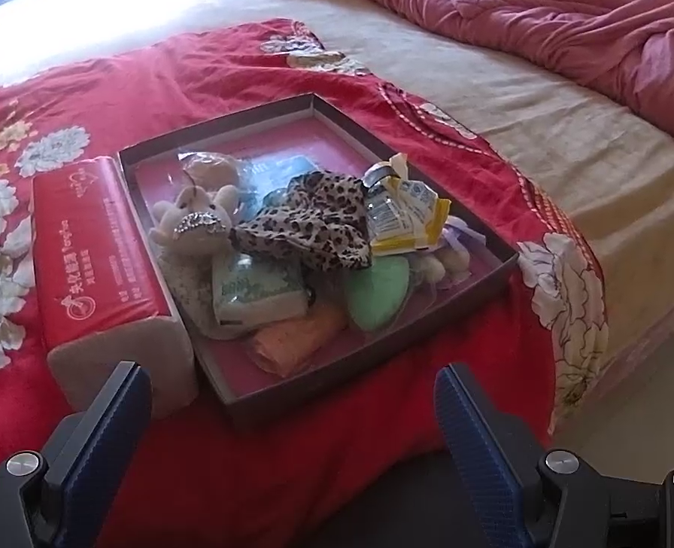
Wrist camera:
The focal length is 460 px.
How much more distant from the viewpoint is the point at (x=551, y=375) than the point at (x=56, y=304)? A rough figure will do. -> around 4in
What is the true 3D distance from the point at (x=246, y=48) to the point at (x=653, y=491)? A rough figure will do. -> around 30in
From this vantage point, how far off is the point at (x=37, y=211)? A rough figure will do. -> around 10in
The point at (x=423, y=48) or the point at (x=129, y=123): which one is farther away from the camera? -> the point at (x=423, y=48)
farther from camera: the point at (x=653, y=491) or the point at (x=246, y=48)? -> the point at (x=246, y=48)
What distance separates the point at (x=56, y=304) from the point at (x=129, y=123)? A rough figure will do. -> around 15in
